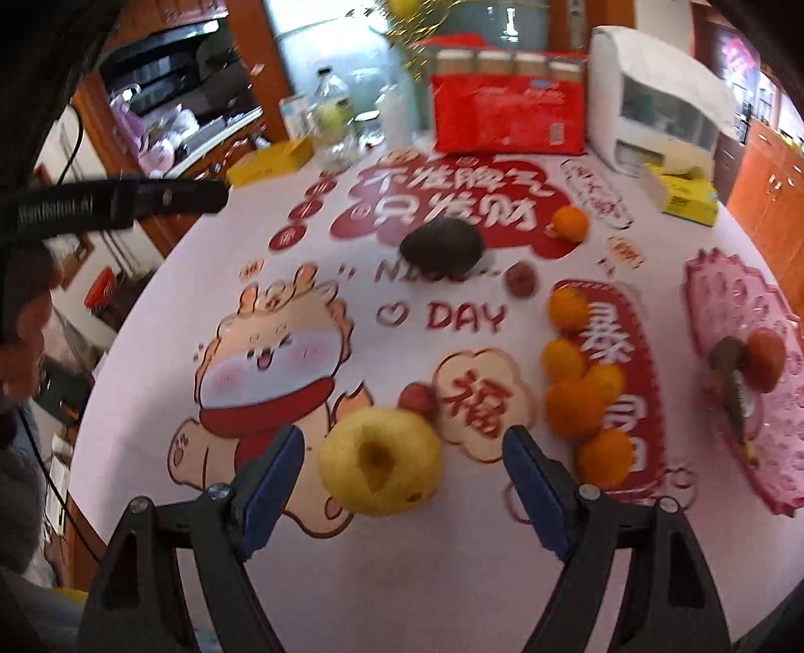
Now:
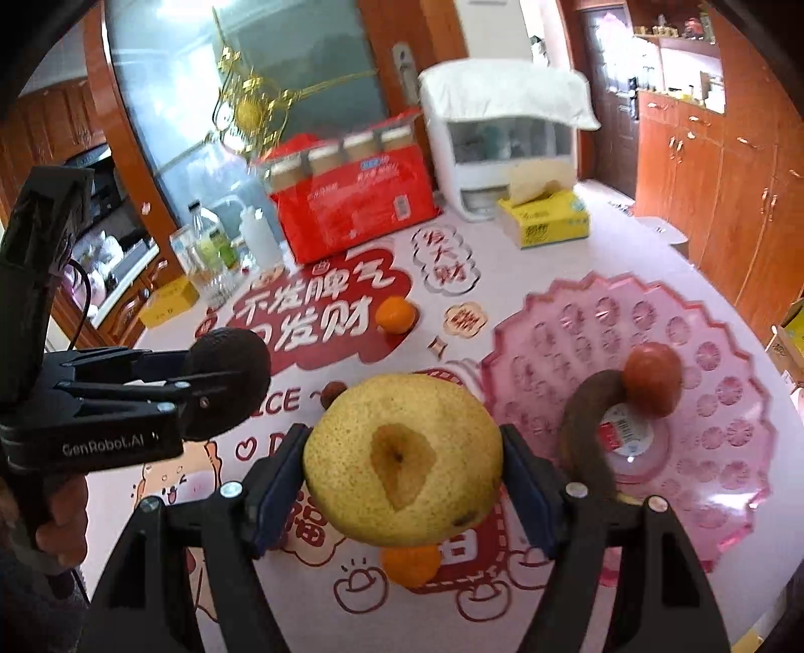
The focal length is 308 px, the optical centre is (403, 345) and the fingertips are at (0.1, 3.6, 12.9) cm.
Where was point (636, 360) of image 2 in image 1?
[760, 339]
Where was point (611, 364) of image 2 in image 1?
[736, 335]
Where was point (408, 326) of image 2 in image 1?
[581, 237]
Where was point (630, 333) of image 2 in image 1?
[750, 317]
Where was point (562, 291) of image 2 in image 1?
[719, 259]
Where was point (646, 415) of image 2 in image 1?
[754, 387]
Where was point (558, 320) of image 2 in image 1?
[713, 280]
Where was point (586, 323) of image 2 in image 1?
[727, 293]
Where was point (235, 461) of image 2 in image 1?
[375, 326]
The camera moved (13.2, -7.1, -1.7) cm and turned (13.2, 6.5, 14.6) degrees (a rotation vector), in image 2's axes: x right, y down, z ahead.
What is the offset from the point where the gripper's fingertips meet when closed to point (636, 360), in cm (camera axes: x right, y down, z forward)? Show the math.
In image 1: (760, 339)
Lens distortion: too large to triangulate
Depth by eye: about 20.0 cm
Right of the camera: about 19.2 cm
Down from the camera: about 1.2 cm
From the fingertips = (right, down, depth) - fingertips = (19.2, 1.2, 20.0) - (0.1, 3.6, 12.9) = (19.1, -2.4, 7.1) cm
Is that point where the fingertips would close? no
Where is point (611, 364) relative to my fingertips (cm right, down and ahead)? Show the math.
In image 1: (736, 335)
Lens distortion: too large to triangulate
Depth by eye: about 24.8 cm
Right of the camera: about 20.2 cm
Down from the camera: about 1.8 cm
From the fingertips = (right, down, depth) - fingertips = (20.2, 1.8, 24.8) - (0.1, 3.6, 12.9) = (20.1, -1.8, 11.9) cm
Is that point where the fingertips would close? no
